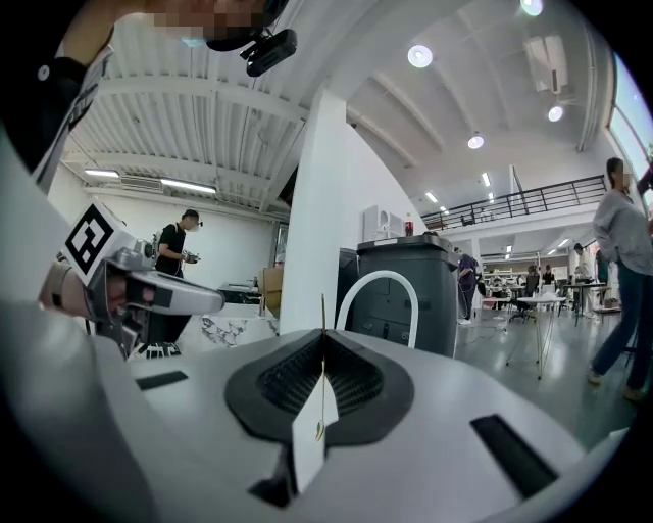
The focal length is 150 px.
Between pixel (395, 134) and pixel (251, 177), the lens is nearest to pixel (251, 177).
Between pixel (396, 244) and pixel (217, 206), the one that lies farther from the camera is pixel (217, 206).
From the viewpoint of this photo, pixel (414, 252) is 0.69m away.
The distance separating pixel (251, 177) and pixel (401, 224) is roughly 2.83m.
The camera is separated from pixel (372, 202) by 2.29m.
From where the picture was taken, pixel (401, 224) is about 2.36m away.
The actual distance between pixel (396, 244) and pixel (395, 134) is close to 5.40m.
